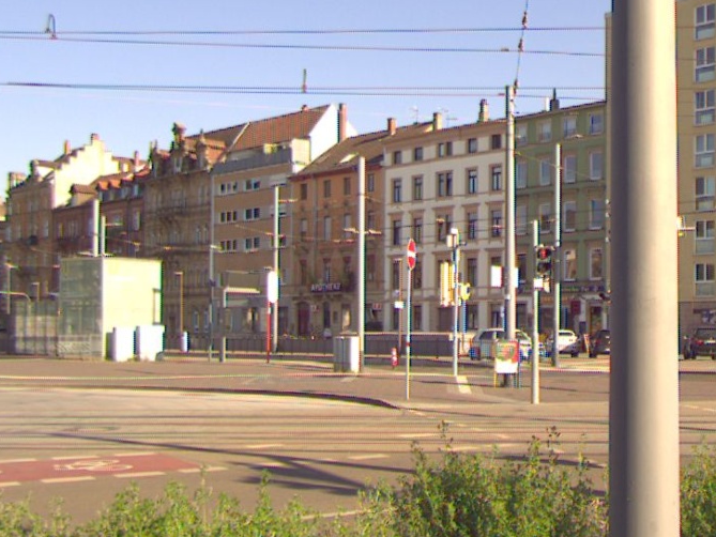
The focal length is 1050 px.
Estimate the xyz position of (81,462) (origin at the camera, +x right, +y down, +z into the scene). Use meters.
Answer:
(-2.90, 2.00, 11.75)

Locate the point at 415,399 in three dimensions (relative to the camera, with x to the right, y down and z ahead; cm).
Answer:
(113, 240, 2012)

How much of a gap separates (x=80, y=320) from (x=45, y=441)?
33362 mm

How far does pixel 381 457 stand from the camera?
1213cm

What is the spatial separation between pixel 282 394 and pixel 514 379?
7922mm

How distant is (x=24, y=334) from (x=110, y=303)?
1359 cm

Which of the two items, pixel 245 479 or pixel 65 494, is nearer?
pixel 65 494

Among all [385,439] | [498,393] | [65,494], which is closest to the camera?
[65,494]

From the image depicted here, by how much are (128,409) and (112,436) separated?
180 inches

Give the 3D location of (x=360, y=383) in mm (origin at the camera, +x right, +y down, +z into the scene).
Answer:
(116, 2630, 25144)

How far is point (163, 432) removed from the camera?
14720mm

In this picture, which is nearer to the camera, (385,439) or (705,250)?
(385,439)

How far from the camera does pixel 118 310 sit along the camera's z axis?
46504 mm

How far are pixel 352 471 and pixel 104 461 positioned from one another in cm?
286

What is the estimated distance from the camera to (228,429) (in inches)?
599

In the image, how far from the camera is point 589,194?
7551 centimetres

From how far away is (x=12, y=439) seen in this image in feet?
47.3

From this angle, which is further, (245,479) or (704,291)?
(704,291)

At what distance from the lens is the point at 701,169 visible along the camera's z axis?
66204 millimetres

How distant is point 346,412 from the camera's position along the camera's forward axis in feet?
58.3

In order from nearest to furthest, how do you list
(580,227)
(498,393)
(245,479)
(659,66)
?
(659,66), (245,479), (498,393), (580,227)

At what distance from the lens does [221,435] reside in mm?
14384

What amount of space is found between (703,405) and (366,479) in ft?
33.9
